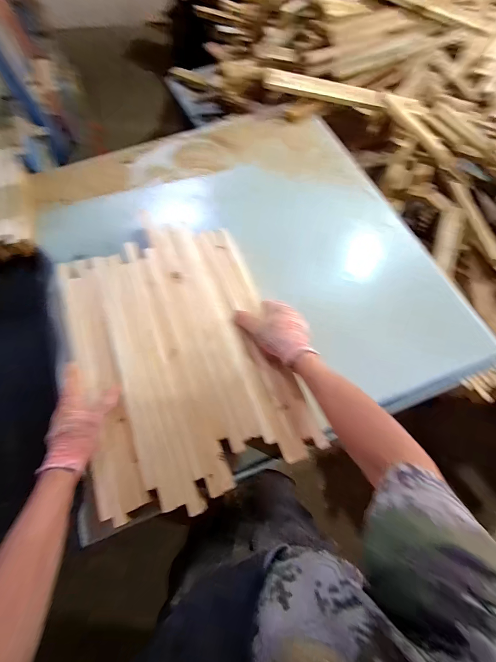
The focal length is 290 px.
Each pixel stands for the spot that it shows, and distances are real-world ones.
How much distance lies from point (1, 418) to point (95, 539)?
22.80 inches

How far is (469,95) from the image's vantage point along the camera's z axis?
1.148 meters

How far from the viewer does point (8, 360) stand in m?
0.803

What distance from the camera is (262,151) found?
2.716 feet

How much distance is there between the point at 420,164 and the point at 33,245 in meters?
1.284

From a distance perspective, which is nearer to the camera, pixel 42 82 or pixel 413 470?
pixel 413 470

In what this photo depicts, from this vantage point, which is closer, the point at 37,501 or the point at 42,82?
the point at 37,501

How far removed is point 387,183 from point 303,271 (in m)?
0.651

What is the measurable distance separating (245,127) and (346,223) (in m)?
0.422

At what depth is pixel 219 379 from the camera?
0.520 metres

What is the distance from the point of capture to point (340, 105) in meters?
0.910

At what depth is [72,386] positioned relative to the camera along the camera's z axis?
0.507 metres

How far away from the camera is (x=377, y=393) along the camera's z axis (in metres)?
0.578

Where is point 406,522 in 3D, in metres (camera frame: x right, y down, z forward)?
(0.149, 0.180, 0.271)

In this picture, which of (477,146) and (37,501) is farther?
(477,146)

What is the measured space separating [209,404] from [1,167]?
0.888 m

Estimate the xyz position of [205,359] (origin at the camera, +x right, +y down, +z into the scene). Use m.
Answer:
(-0.079, 0.053, 0.535)

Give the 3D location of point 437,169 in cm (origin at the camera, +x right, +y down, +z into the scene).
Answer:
(67.4, -57.4, 102.7)

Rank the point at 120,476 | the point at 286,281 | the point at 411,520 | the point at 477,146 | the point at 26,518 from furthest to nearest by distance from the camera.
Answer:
the point at 477,146 > the point at 286,281 > the point at 120,476 > the point at 26,518 > the point at 411,520

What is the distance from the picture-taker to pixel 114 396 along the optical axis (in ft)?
1.675

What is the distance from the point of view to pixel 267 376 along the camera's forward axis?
520mm

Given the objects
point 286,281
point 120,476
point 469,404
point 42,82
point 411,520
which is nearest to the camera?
point 411,520

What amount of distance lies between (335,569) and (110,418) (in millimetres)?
397
